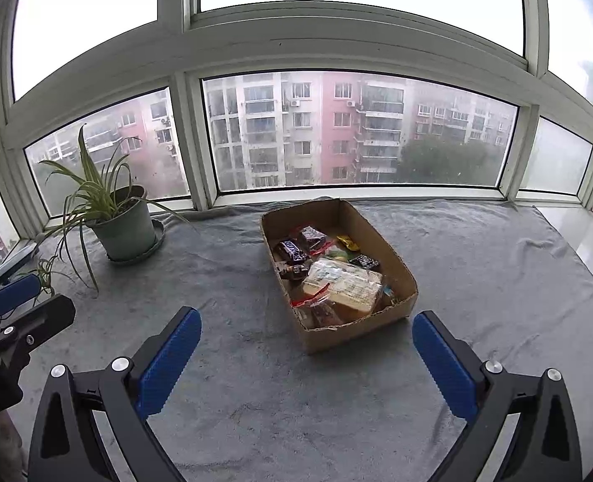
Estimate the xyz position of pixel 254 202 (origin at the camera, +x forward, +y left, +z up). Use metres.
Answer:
(0.585, 0.096, 0.088)

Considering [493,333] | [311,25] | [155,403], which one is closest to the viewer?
[155,403]

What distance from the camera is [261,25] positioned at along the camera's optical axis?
0.321 m

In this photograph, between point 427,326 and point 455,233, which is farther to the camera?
point 455,233

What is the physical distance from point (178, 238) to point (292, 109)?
368 mm

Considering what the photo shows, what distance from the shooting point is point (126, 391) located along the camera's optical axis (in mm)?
56

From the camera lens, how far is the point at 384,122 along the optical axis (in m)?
0.516

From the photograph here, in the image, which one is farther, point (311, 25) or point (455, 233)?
point (455, 233)

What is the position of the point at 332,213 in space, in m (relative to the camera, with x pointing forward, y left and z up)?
(0.503, -0.071, 0.055)

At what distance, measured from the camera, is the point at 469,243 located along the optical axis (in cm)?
46.5

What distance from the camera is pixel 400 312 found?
31.0 centimetres

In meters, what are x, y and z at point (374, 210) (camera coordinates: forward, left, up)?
(0.567, -0.179, 0.070)

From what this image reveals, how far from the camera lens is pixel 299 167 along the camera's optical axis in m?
0.583

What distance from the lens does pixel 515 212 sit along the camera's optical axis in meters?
0.557

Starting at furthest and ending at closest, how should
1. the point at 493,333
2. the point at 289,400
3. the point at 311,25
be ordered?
the point at 311,25 > the point at 493,333 > the point at 289,400

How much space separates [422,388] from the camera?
255mm

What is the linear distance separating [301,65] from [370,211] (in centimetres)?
35.1

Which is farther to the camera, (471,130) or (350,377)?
(471,130)

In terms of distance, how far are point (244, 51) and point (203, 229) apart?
0.372 m

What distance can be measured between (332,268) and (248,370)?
0.609 ft

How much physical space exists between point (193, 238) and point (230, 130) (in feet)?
0.815

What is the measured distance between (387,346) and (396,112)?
486 millimetres

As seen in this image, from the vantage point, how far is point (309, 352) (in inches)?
12.14
